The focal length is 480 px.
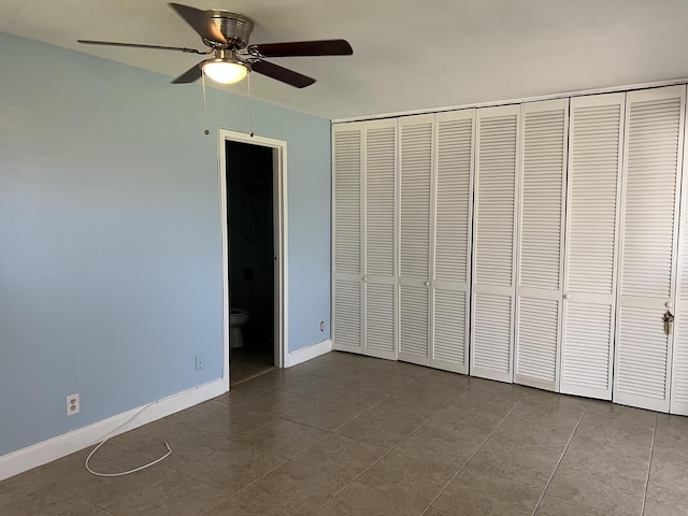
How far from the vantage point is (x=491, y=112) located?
4.04 m

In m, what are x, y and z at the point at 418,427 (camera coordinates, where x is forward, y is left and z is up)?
(3.27, -0.51, -1.15)

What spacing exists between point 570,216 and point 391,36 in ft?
7.07

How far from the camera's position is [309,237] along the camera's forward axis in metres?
4.74

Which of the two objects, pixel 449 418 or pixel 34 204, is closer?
pixel 34 204

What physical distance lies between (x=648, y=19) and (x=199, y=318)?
331 centimetres

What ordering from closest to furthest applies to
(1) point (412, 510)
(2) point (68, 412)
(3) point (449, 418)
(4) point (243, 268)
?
(1) point (412, 510) → (2) point (68, 412) → (3) point (449, 418) → (4) point (243, 268)

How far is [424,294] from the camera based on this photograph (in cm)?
452

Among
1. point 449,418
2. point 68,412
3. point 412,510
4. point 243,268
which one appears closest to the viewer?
point 412,510

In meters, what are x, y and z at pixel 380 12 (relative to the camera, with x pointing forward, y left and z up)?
(2.22, -0.17, 1.14)

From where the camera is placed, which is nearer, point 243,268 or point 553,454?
point 553,454

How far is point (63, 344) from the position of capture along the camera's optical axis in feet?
9.21

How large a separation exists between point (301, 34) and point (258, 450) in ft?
7.86

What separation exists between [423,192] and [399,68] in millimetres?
1559

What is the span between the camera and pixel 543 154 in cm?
386

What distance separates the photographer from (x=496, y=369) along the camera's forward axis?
4188 mm

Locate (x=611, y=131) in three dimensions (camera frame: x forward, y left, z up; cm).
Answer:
(359, -200, 94)

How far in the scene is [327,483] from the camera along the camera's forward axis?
257 cm

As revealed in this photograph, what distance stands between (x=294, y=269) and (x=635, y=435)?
298 cm

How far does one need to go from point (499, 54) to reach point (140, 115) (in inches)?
90.5

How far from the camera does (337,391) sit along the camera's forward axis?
3924 mm

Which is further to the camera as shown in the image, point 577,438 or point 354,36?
point 577,438

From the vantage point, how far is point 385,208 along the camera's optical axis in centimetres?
469
